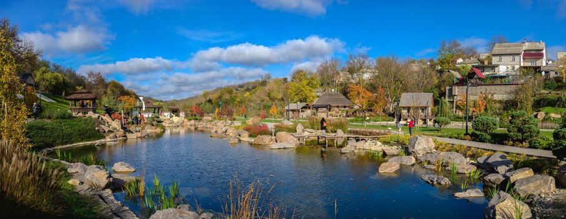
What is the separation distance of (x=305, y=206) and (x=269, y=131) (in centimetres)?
2026

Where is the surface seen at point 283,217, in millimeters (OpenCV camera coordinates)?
(9, 3217, 9836)

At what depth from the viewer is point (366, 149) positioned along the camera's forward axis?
2256 cm

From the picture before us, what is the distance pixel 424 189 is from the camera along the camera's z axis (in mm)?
12961

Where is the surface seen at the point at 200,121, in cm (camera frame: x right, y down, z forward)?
(-1423, 199, 5666)

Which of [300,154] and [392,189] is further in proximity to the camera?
[300,154]

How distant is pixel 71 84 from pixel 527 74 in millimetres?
78575

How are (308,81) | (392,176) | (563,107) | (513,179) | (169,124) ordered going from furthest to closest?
1. (308,81)
2. (169,124)
3. (563,107)
4. (392,176)
5. (513,179)

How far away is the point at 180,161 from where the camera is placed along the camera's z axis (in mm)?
19266

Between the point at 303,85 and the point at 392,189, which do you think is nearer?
the point at 392,189

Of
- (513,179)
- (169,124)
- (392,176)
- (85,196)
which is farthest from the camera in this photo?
(169,124)

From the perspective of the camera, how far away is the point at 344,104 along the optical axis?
49.9m

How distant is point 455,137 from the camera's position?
21.7m

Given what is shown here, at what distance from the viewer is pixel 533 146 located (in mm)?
16250

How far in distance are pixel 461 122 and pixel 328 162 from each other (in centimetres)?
1917

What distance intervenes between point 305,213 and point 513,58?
6612 cm

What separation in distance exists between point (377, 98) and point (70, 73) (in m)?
65.6

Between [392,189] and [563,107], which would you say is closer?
[392,189]

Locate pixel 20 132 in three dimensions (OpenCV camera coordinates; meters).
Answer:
(-9.03, 0.81, 11.36)

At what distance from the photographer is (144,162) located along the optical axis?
18.7m

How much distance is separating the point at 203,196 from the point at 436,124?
27104mm

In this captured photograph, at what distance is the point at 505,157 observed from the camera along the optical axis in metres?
14.5

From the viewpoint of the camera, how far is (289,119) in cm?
4519
